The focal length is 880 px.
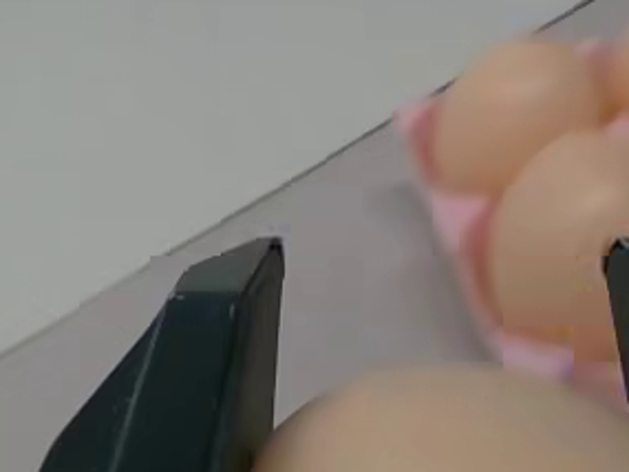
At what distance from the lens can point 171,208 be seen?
0.823 feet

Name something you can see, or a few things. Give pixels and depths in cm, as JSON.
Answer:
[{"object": "carton", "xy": [455, 221], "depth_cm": 18.0}]

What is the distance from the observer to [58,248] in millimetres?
248

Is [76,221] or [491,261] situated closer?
[491,261]

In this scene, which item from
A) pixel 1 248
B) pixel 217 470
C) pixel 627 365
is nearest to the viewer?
pixel 217 470

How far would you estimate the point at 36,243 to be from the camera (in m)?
0.25

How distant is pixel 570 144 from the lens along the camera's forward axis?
0.17 metres

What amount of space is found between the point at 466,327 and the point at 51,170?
5.87 inches

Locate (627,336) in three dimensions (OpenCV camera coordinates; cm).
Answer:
(3.9, 1.3, 10.6)

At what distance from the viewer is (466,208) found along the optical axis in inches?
7.19

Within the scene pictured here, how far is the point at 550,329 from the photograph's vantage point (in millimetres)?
154

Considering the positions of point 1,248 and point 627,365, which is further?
point 1,248

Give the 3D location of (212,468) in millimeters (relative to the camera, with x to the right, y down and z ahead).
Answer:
(-7, 16, 62)

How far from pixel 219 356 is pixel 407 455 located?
1.7 centimetres

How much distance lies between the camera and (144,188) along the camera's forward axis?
26.1 cm

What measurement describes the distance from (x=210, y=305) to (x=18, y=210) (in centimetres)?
20.4

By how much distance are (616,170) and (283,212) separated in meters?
0.10

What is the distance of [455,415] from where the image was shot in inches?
2.86
